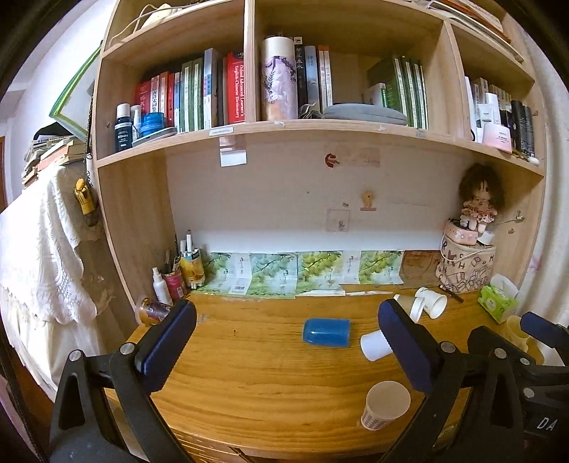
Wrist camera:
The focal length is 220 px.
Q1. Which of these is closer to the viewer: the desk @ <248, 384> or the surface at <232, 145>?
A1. the desk @ <248, 384>

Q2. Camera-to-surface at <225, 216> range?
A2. 677 millimeters

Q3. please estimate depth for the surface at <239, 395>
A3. 333 millimeters

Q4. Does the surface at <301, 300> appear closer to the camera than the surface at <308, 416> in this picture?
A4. no

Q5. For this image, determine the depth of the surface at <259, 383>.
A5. 361 millimeters

